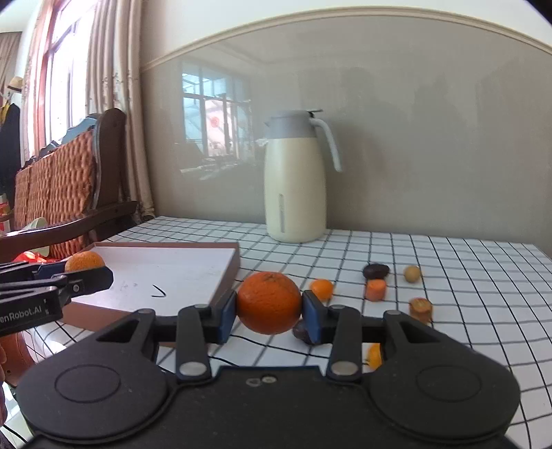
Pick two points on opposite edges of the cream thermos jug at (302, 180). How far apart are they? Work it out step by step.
Physical span ≈ 26.8 cm
Opposite edges: (301, 242), (305, 110)
Span in pixels = √((305 - 301)² + (242 - 110)²) = 132 px
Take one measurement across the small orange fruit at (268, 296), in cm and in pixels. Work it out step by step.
Physical span ≈ 3.2 cm
Opposite edges: (268, 271), (268, 334)
Span in pixels = 334 - 271 = 63 px
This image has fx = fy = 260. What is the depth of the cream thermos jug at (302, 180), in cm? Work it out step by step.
Distance = focal length · physical span / span in pixels = 260 · 26.8 / 132 = 52.8 cm
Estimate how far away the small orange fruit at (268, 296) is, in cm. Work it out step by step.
Distance = focal length · physical span / span in pixels = 260 · 3.2 / 63 = 13.2 cm
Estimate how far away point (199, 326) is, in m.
0.079
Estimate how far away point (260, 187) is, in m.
0.682
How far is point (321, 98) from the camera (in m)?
0.545
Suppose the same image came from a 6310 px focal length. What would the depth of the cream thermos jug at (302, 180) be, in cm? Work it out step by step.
Distance = focal length · physical span / span in pixels = 6310 · 26.8 / 132 = 1281.1 cm
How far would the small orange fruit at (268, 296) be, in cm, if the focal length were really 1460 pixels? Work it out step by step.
Distance = focal length · physical span / span in pixels = 1460 · 3.2 / 63 = 74.2 cm
